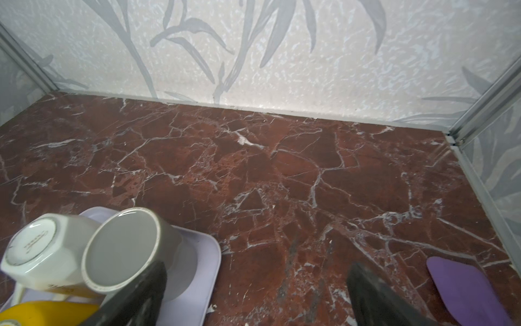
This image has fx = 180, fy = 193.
If the image were flipped so that up becomes down, which side of the white mug at (x=42, y=247) would the grey mug at (x=121, y=247) be on, right or left?
=> right
If the robot kept only the right half of the image, would the grey mug at (x=121, y=247) still be visible?
=> no
Should a stitched panorama frame go on the left or right edge to reveal more space on the side of the gripper opposite the white mug at (x=42, y=247)?
=> right
